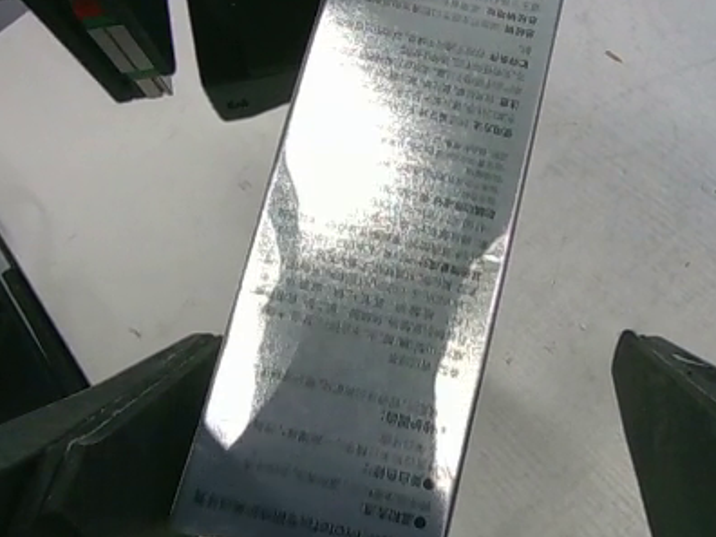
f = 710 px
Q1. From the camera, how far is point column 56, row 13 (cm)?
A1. 14.0

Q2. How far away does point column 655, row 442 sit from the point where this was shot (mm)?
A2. 134

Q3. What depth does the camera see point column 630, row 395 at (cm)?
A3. 15.1

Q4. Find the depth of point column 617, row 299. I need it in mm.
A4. 338

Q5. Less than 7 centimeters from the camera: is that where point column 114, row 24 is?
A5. Nope.

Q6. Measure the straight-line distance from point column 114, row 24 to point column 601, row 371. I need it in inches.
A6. 10.3

